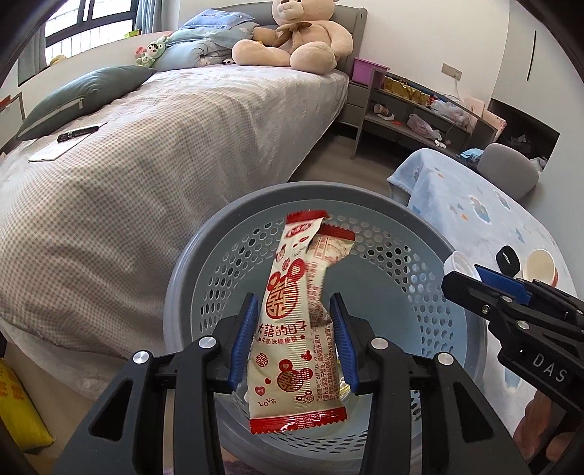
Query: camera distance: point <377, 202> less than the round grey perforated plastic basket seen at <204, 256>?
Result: No
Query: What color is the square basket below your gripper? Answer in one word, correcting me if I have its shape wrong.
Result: Round
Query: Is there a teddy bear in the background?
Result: Yes, on the bed
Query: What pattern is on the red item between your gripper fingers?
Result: White hexagon outlines
